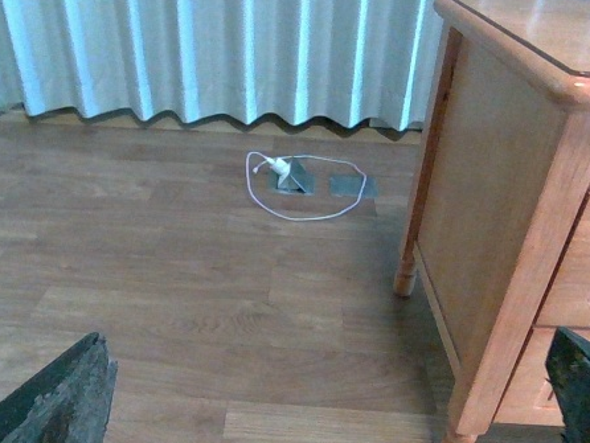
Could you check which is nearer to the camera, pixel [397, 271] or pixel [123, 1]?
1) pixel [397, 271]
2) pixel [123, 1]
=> 1
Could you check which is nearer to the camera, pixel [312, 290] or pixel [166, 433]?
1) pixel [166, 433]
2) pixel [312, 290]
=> 1
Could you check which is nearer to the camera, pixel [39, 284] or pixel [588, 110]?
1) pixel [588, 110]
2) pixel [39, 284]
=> 1
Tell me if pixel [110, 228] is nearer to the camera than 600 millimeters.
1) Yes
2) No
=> 2
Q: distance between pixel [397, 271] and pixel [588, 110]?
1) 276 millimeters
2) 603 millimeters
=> 2
